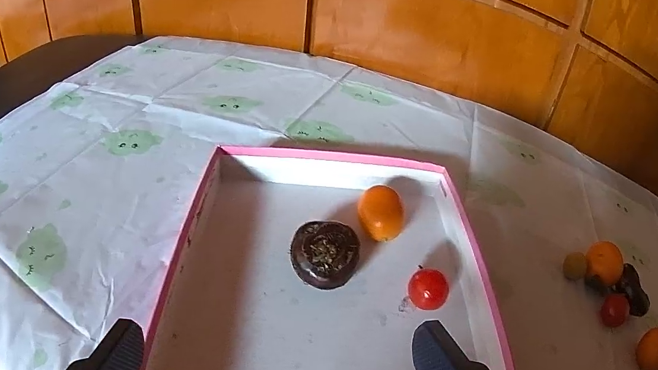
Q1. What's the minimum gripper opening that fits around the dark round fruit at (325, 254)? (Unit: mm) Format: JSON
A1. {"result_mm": 42}

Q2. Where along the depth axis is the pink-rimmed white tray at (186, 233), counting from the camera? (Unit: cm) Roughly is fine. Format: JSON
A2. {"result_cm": 22}

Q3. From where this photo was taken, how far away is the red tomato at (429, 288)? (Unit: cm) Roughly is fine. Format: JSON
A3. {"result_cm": 20}

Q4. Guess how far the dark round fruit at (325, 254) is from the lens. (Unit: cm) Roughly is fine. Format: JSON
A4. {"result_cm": 21}

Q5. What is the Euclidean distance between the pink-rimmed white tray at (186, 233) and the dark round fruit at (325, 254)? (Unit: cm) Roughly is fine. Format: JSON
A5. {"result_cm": 8}

